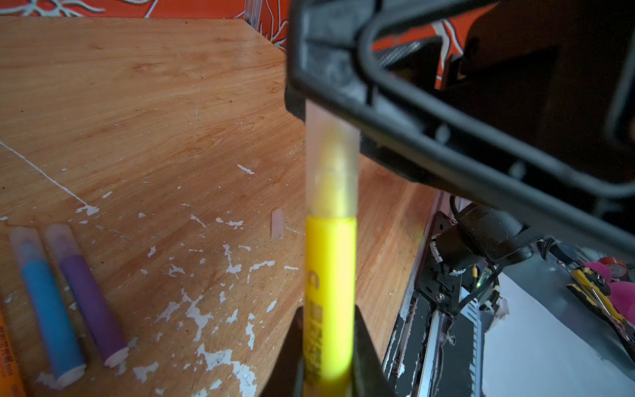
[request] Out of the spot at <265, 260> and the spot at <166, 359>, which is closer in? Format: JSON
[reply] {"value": "spot at <166, 359>"}
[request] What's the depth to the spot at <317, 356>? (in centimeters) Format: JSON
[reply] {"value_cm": 6.1}
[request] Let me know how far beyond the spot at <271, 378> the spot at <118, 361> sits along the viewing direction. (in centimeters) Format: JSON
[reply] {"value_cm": 11.2}
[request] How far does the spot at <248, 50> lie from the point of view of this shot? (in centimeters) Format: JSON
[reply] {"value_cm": 56.4}
